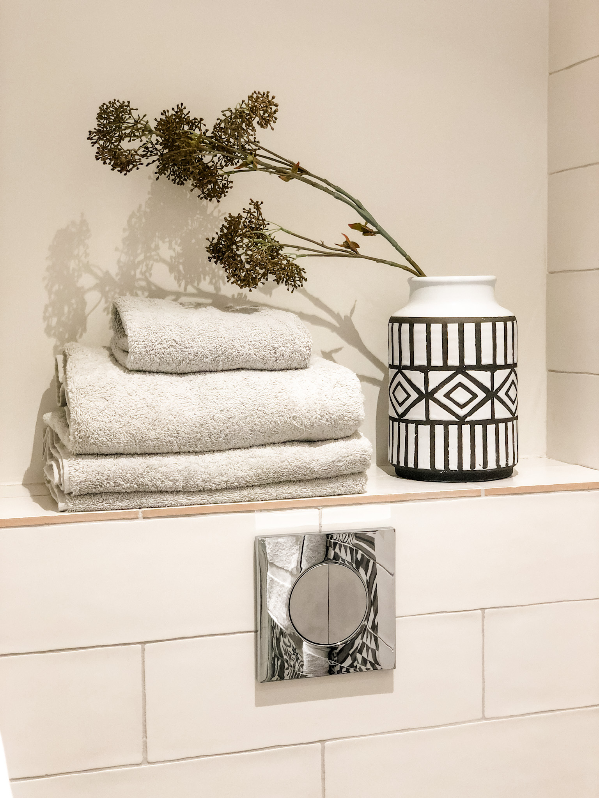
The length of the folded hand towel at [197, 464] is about 28.2 cm.
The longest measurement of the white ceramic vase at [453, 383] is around 19.3 cm.
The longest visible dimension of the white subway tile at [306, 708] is 30.1 cm.
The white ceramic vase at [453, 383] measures 12.2 cm across.
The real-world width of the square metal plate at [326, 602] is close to 14.7 cm.
